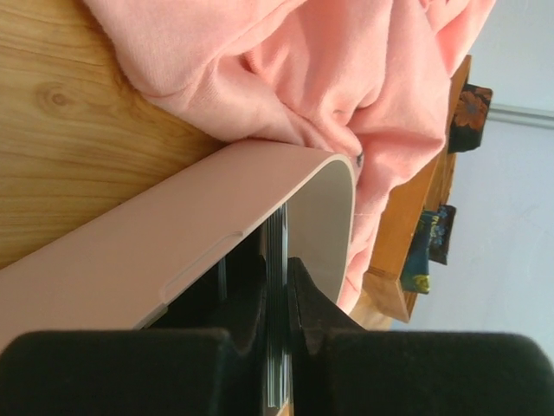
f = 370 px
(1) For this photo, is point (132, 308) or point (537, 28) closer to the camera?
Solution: point (132, 308)
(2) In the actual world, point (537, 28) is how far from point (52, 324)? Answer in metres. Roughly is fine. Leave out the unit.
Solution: 0.61
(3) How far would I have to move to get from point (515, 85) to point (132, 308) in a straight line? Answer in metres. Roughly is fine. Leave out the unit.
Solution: 0.78
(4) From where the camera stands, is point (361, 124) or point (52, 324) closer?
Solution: point (52, 324)
